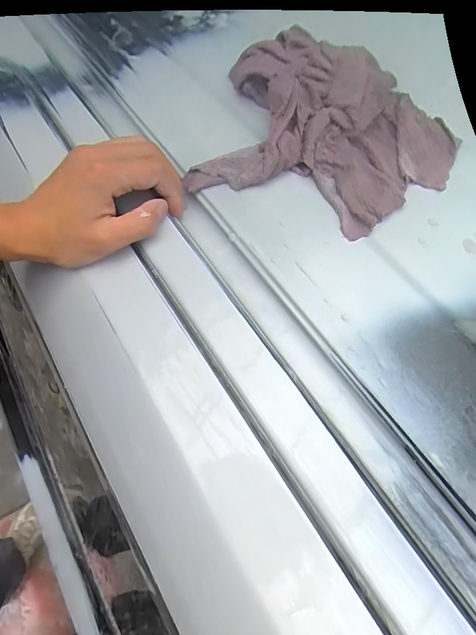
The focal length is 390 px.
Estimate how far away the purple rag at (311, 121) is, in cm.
32.1
